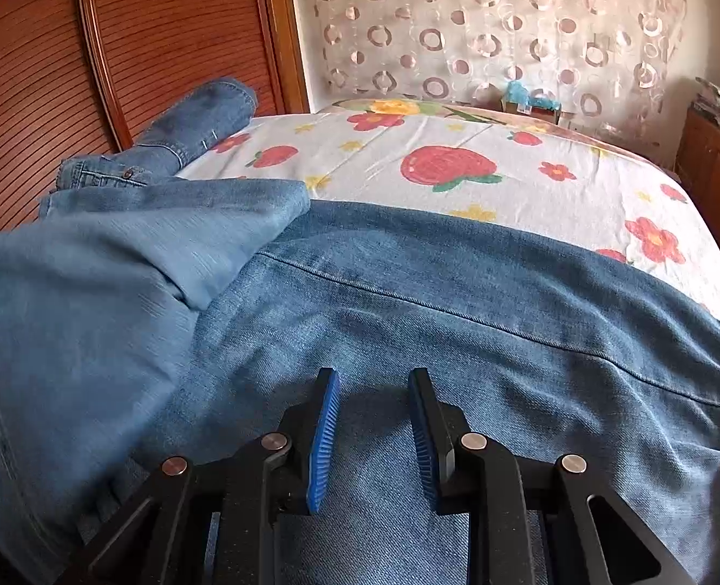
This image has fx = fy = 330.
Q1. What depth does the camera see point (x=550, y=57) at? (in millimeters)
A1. roughly 1351 mm

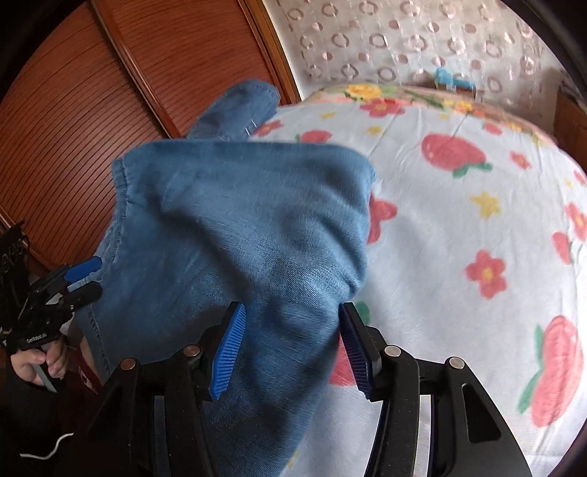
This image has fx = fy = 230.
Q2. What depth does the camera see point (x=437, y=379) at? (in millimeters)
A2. roughly 61 mm

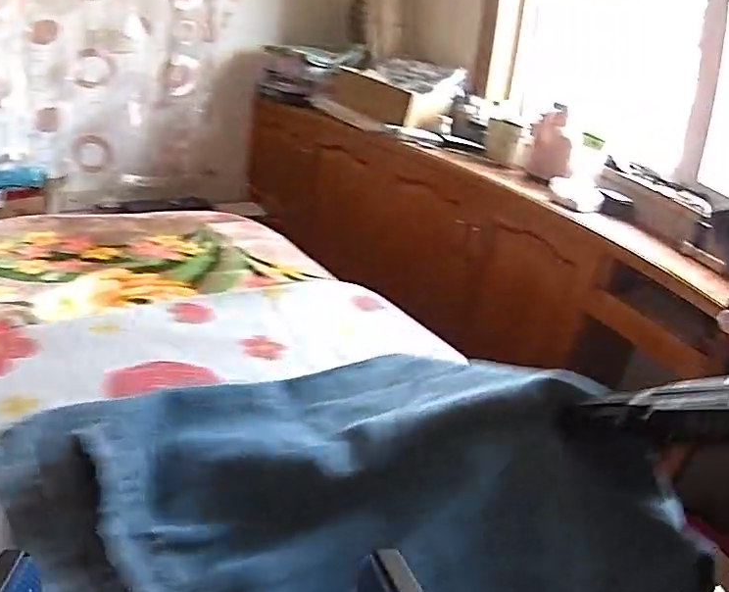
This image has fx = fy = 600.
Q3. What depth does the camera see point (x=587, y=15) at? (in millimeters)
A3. roughly 1786 mm

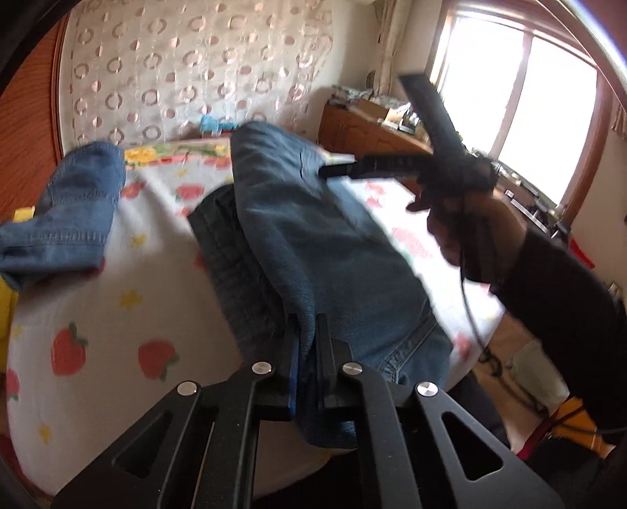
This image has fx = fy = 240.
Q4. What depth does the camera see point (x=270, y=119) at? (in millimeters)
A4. roughly 1882 mm

